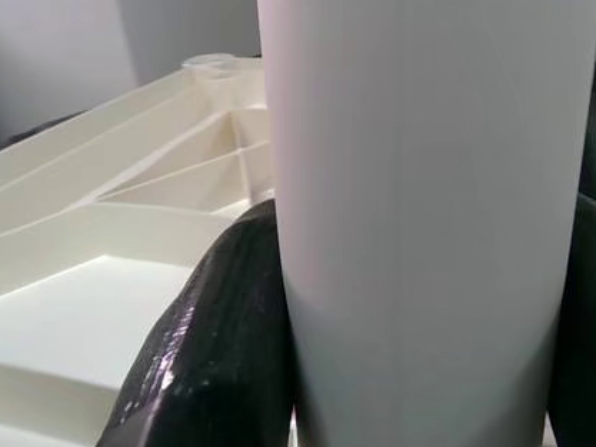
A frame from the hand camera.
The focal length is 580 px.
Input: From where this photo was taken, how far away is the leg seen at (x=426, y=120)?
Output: Approximately 2.1 in.
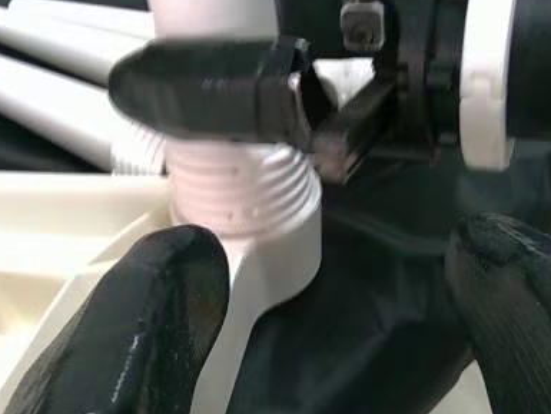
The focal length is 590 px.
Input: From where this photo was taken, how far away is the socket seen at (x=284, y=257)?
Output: Approximately 8.1 in.
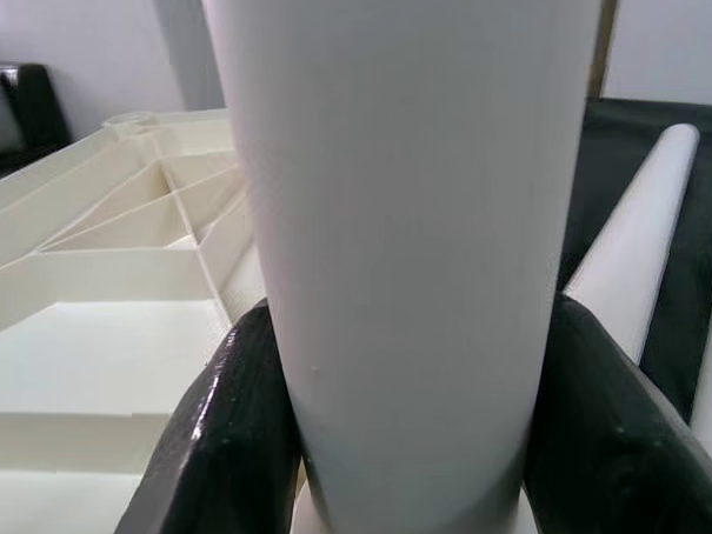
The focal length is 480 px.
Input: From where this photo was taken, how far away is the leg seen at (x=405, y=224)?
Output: Approximately 2.0 in.
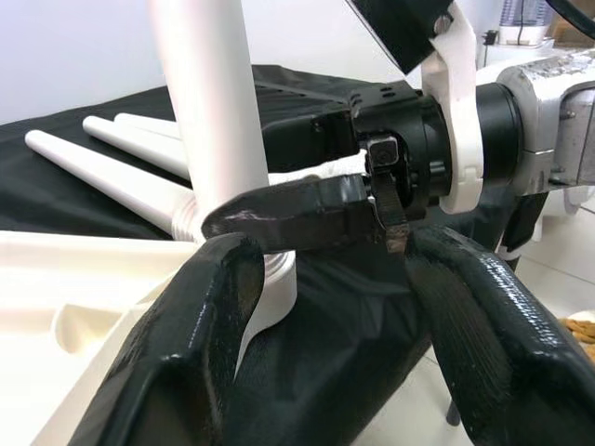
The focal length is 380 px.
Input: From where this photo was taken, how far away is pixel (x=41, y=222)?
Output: Approximately 11.6 in.
